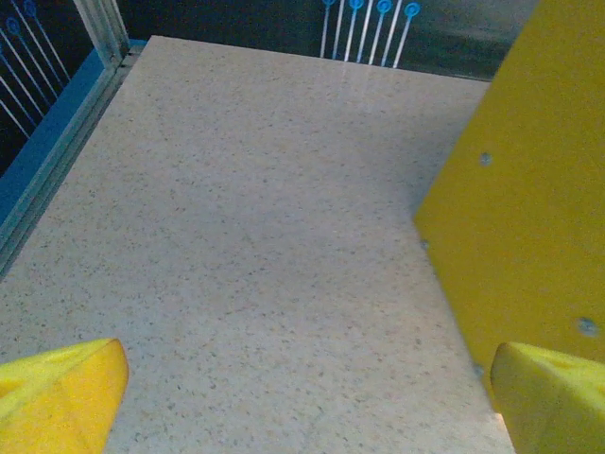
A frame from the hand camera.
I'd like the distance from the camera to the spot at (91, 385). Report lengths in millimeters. About 79 mm.
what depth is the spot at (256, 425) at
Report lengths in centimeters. Estimated at 29.4 cm.
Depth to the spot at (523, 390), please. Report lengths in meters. About 0.080 m from the camera.
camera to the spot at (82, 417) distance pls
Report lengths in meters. It's 0.077 m away.
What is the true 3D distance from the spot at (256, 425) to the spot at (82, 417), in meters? It's about 0.248 m.
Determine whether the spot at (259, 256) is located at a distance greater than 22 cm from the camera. Yep
